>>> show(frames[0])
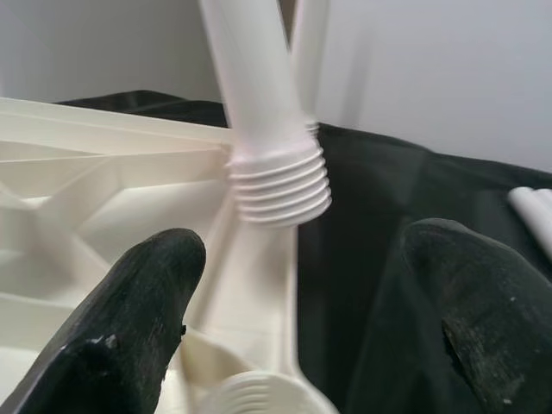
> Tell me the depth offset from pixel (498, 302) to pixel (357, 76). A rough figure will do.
48 cm
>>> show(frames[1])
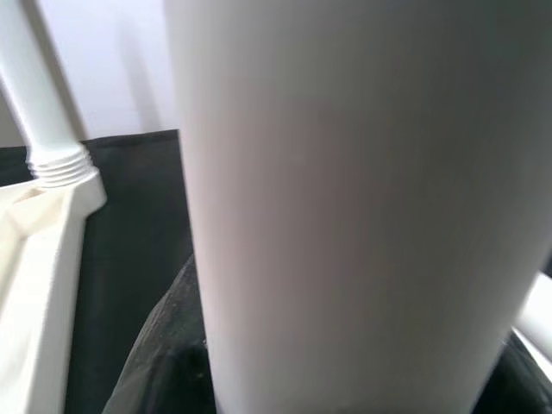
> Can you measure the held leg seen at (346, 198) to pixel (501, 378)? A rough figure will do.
5 cm
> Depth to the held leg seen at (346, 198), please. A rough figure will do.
5 cm
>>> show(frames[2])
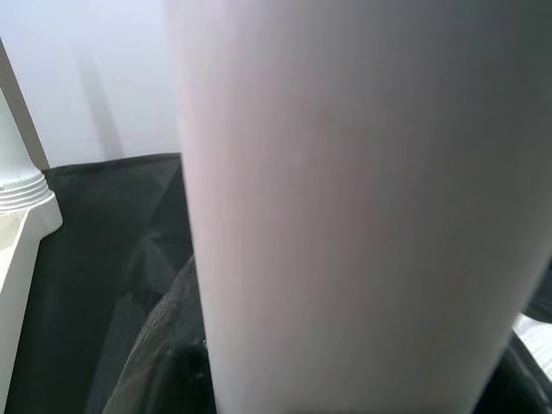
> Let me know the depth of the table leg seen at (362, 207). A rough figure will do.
5 cm
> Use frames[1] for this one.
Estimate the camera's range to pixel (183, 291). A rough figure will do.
7 cm
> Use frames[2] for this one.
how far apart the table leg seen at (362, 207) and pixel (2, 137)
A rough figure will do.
44 cm
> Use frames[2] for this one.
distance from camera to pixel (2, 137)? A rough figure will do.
37 cm
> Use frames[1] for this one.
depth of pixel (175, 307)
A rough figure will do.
7 cm
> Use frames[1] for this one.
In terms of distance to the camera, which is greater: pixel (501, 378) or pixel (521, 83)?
pixel (501, 378)
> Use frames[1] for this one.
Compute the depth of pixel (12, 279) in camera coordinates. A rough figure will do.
29 cm
